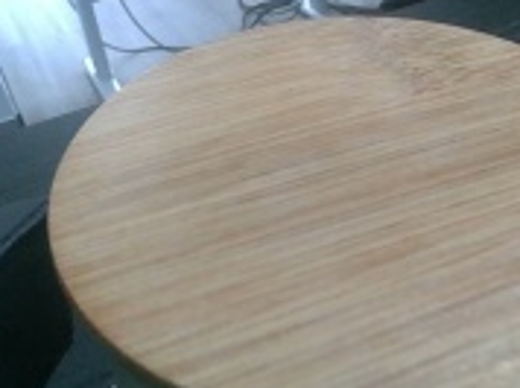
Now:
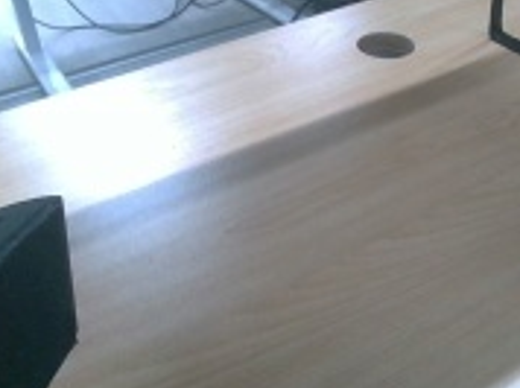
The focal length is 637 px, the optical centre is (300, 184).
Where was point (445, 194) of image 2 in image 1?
out of view
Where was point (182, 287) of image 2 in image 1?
out of view
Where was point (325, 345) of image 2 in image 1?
out of view
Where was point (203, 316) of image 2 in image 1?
out of view
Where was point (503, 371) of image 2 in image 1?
out of view
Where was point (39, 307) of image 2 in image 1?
on the gripper
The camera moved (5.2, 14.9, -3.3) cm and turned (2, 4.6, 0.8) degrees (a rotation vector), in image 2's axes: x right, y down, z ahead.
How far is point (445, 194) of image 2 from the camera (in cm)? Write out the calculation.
Match in image 1: out of view, so can't triangulate
Depth by eye: about 38.5 cm
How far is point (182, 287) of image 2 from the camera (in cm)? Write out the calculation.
Match in image 1: out of view, so can't triangulate
Depth by eye: about 32.8 cm
